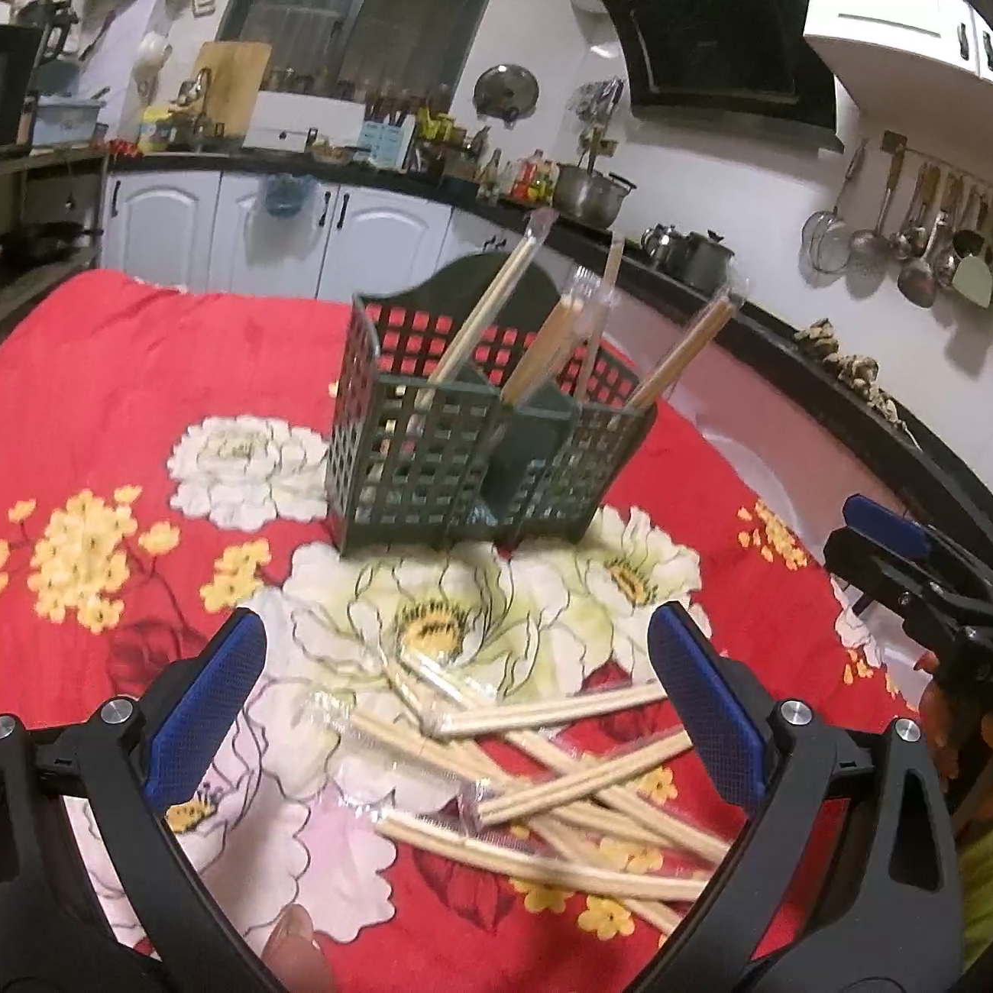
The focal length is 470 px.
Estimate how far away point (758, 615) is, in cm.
30.6
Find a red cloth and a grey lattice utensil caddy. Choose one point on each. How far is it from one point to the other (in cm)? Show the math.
Red cloth: pixel (88, 401), depth ≈ 27.3 cm
Grey lattice utensil caddy: pixel (427, 464), depth ≈ 23.6 cm
Gap in the image plane ≈ 26.6 cm
Depth gap = 27.3 − 23.6 = 3.7 cm
Distance = √(gap in the image plane² + depth gap²) = √(26.6² + 3.7²) = 26.9 cm
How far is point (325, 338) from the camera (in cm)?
45.6
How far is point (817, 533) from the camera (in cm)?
42.4
